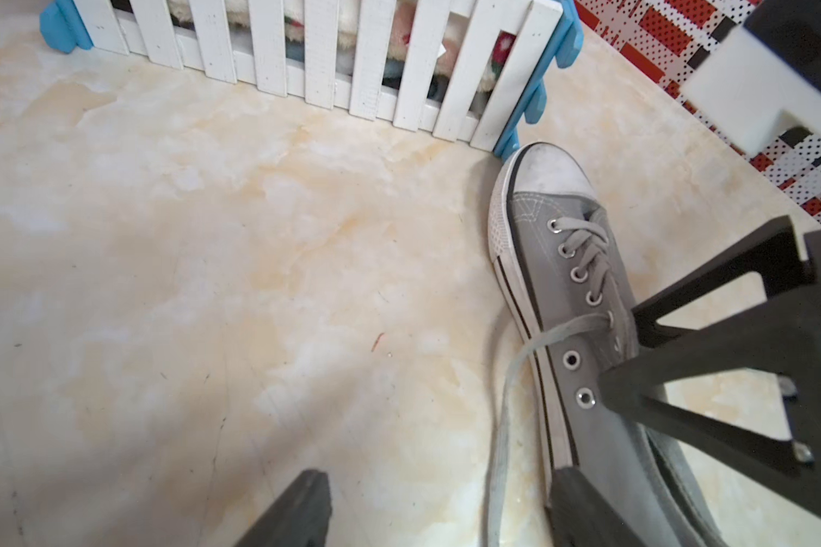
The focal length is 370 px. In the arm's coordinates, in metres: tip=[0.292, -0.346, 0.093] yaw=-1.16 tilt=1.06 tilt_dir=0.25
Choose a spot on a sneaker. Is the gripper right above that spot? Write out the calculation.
Sneaker: pixel (556, 258)
Going straight down, the gripper lands at: (384, 508)
Offset right in the picture: about 0.087 m
Offset up in the picture: about 0.119 m
Picture right, in the arm's axes = (cos(yaw), sin(yaw)) = (cos(-1.16), sin(-1.16)) = (0.399, -0.917)
Picture up, in the arm's axes = (-sin(yaw), cos(yaw)) = (0.917, 0.399)
Move = offset right * picture right + offset up * picture up = 0.087 * (0.399, -0.917) + 0.119 * (0.917, 0.399) = (0.144, -0.032) m
Goal = tip + move = (0.292, -0.346) + (0.144, -0.032) = (0.436, -0.378) m
Distance to move = sqrt(0.144^2 + (-0.032)^2) = 0.148 m
Lined up (within 0.02 m)? 0.148 >= 0.02, so no
